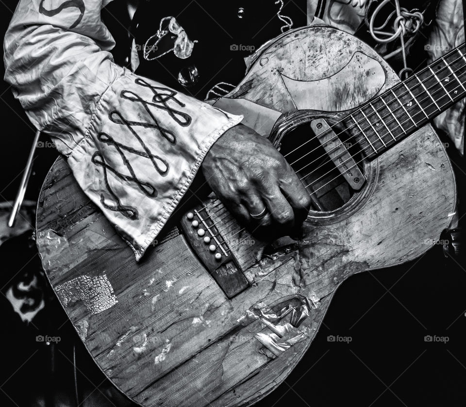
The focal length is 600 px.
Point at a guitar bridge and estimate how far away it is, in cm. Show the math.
Location: (214, 248)
Opposite edges: (193, 208), (237, 293)
Span in the image = √((237 − 193)² + (293 − 208)²) = 96 px
Physical span ≈ 10.6 cm
Distance = focal length × physical span ÷ span in the image = 600 × 10.6 ÷ 96 = 66.2 cm
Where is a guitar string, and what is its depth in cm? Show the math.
Location: (373, 113)
Opposite edges: (200, 208), (462, 55)
Span in the image = √((462 − 200)² + (208 − 55)²) = 303 px
Physical span ≈ 34.5 cm
Distance = focal length × physical span ÷ span in the image = 600 × 34.5 ÷ 303 = 68.3 cm
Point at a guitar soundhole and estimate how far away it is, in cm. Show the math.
Location: (324, 165)
Opposite edges: (293, 129), (351, 197)
Span in the image = √((351 − 293)² + (197 − 129)²) = 89 px
Physical span ≈ 10.7 cm
Distance = focal length × physical span ÷ span in the image = 600 × 10.7 ÷ 89 = 72.1 cm
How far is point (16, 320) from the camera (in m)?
0.771
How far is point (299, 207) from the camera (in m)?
0.635
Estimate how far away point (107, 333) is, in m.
0.655
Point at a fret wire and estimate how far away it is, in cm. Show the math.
Location: (383, 122)
Opposite edges: (370, 103), (396, 140)
Span in the image = √((396 − 370)² + (140 − 103)²) = 45 px
Physical span ≈ 5.2 cm
Distance = focal length × physical span ÷ span in the image = 600 × 5.2 ÷ 45 = 69.3 cm
